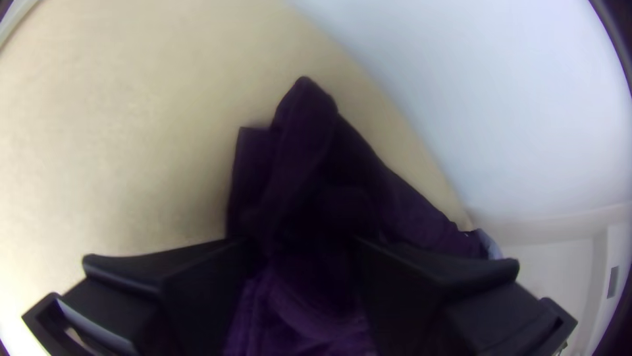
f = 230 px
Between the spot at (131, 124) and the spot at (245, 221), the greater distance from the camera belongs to the spot at (245, 221).
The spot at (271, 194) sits 4.7 in from the camera.
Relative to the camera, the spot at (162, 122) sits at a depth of 3.5 in.
